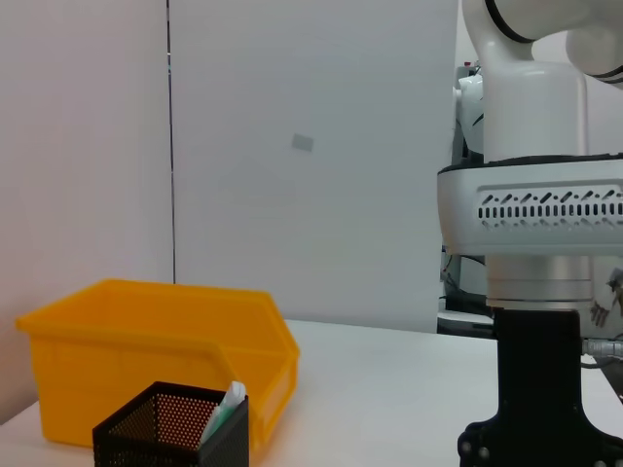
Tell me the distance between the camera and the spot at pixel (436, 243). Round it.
Approximately 33 inches.
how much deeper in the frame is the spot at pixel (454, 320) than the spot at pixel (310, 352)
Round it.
Approximately 63 inches.
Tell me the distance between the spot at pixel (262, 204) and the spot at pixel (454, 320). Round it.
Approximately 66 inches.
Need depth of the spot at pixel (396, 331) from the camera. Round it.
Approximately 33 inches.
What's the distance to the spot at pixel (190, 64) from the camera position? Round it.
Approximately 33 inches.
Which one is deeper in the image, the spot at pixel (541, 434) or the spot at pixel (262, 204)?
The spot at pixel (262, 204).
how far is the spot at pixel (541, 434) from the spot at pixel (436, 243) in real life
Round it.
Approximately 20 inches.
